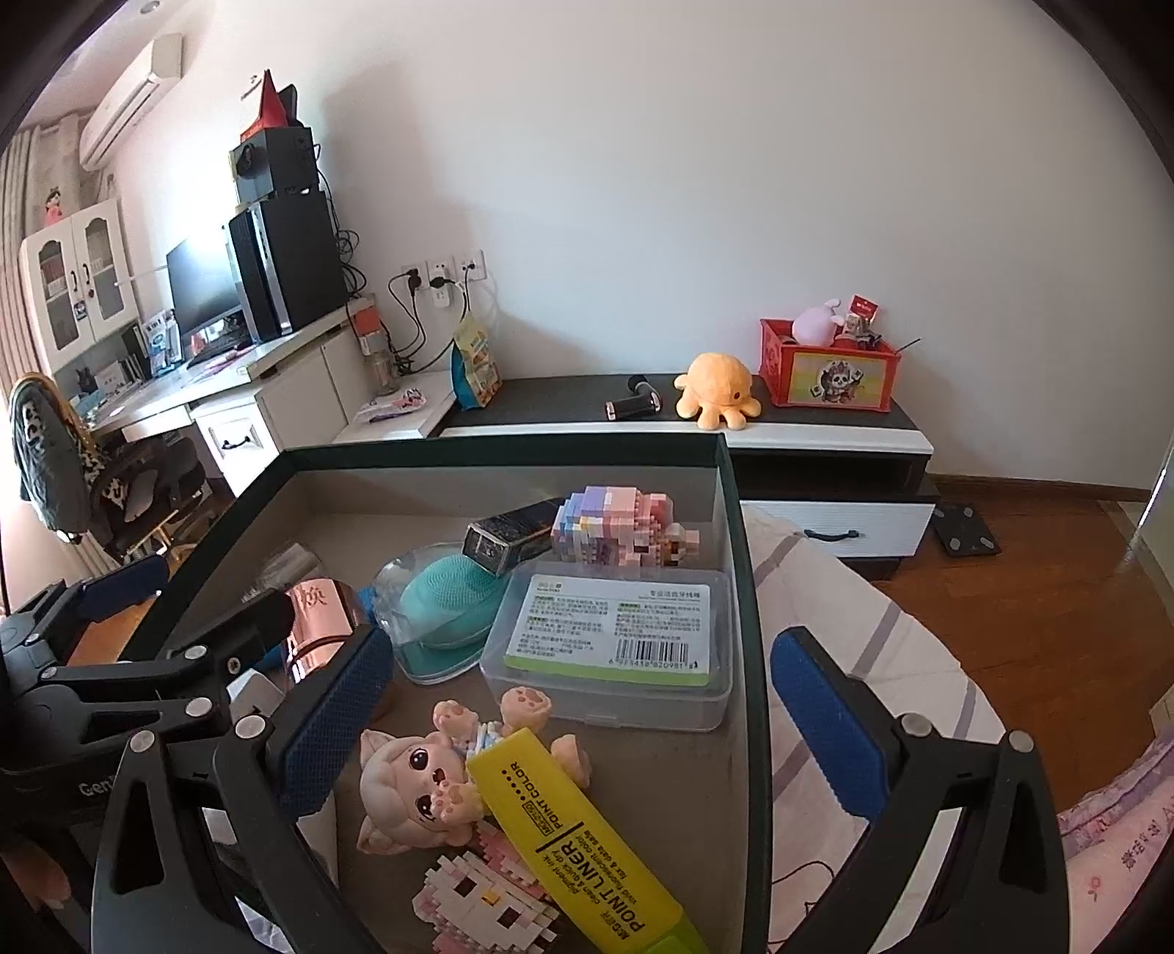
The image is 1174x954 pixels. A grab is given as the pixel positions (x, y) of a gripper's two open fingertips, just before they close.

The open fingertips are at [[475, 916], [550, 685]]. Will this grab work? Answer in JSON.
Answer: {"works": false, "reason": "blocked"}

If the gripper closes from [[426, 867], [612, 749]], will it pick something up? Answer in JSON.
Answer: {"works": true}

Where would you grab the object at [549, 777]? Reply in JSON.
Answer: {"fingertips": [[458, 860], [599, 754]]}

